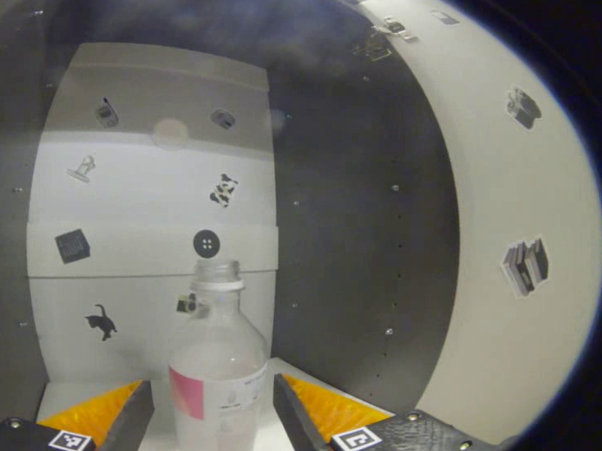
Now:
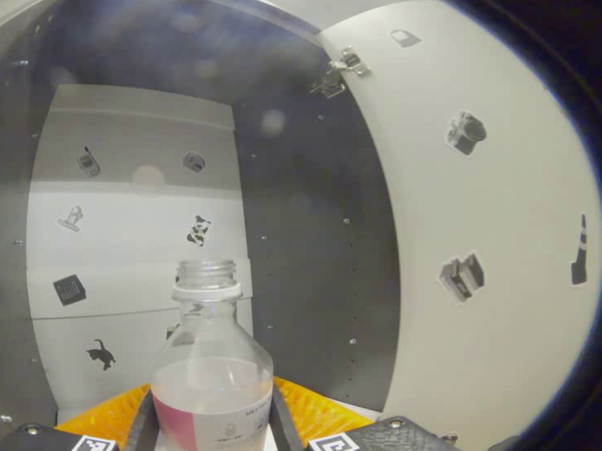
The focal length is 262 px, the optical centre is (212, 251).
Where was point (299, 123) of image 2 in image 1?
[340, 85]
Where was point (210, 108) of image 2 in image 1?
[243, 69]
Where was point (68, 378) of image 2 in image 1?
[62, 347]
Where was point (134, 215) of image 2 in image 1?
[153, 169]
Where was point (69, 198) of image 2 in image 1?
[82, 148]
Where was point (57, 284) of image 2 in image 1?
[59, 239]
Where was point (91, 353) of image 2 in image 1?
[90, 320]
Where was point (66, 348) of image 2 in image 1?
[63, 312]
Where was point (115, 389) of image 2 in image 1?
[115, 364]
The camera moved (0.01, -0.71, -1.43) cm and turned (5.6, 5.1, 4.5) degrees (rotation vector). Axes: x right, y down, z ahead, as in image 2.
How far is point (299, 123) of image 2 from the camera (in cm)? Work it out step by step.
Same point in image 1: (340, 85)
Lens distortion: too large to triangulate
Estimated depth ≈ 10.0 cm
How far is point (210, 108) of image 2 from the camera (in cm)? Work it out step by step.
Same point in image 1: (243, 69)
Lens distortion: too large to triangulate
Estimated depth ≈ 14.2 cm
